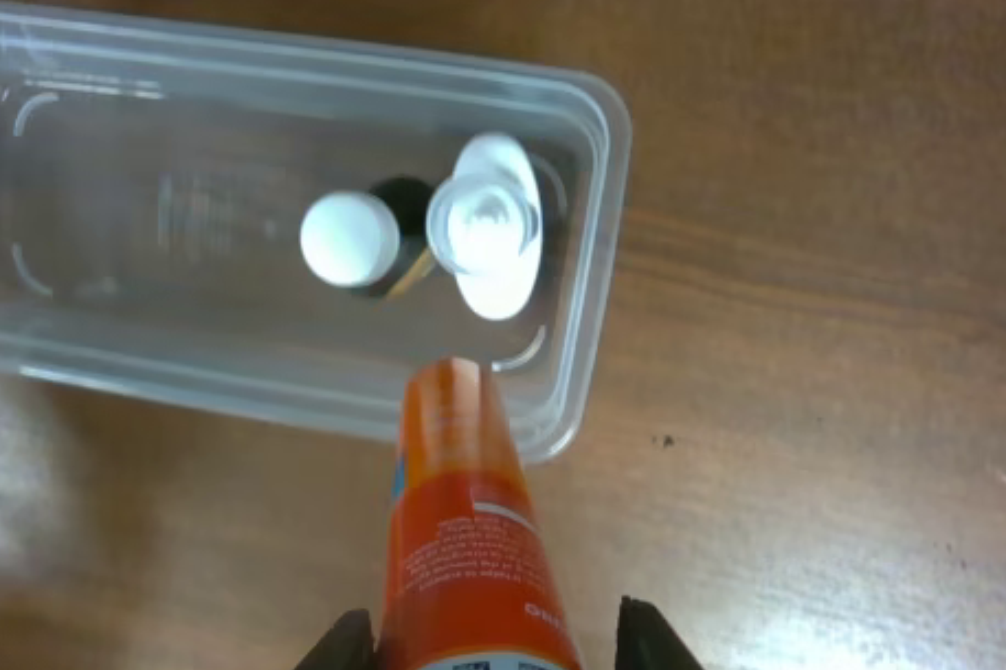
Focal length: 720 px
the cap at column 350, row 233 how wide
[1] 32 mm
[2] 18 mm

[1]

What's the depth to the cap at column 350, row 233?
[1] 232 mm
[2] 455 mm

[1]

